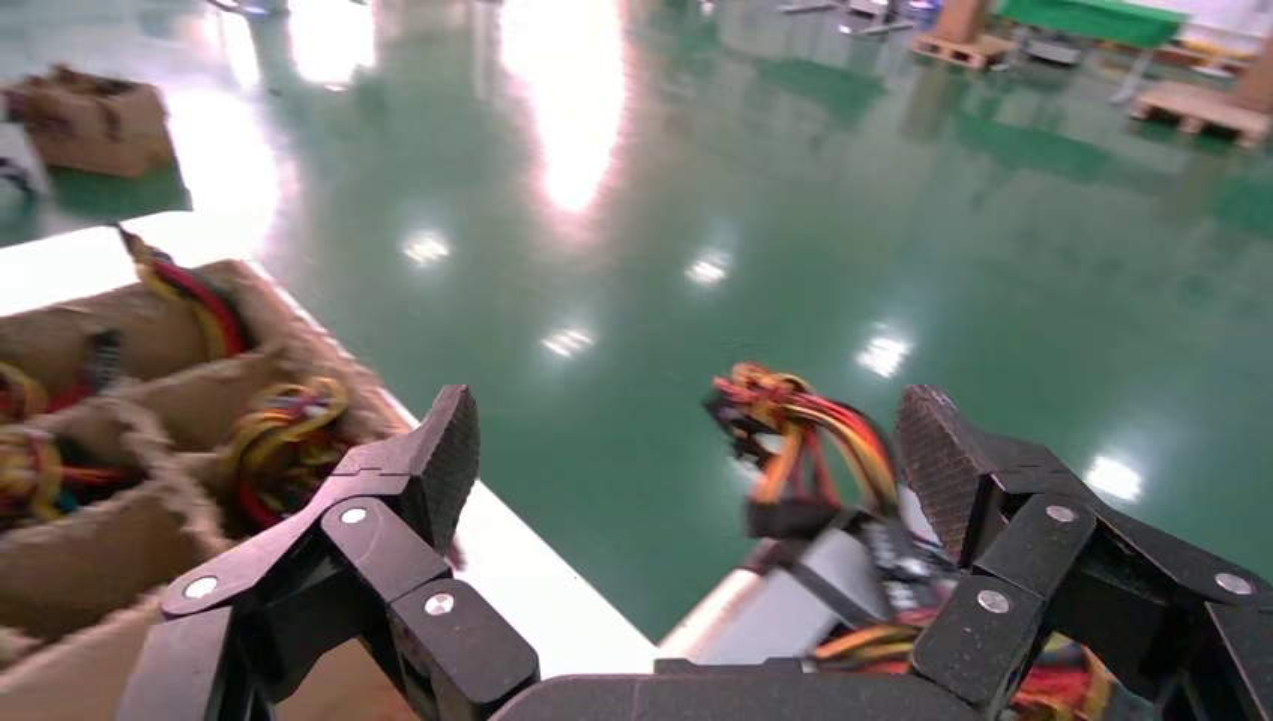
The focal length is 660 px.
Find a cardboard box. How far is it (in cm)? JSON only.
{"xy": [95, 119], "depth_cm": 234.4}
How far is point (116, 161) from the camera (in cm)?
245.1
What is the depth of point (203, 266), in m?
0.459
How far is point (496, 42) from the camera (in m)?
4.566
